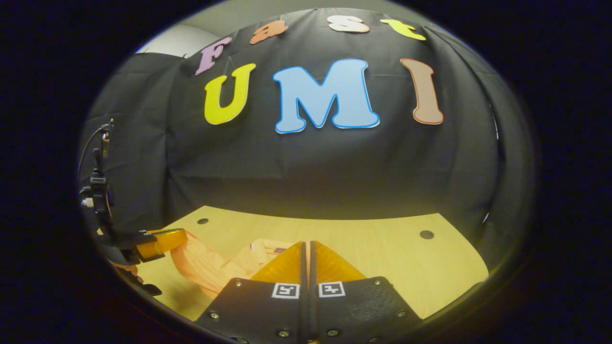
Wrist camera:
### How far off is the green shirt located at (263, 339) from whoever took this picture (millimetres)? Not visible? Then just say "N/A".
N/A

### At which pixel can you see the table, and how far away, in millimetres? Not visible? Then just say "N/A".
(382, 243), 361 mm

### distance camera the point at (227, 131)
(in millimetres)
roughly 536 mm

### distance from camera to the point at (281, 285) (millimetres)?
roughly 63 mm

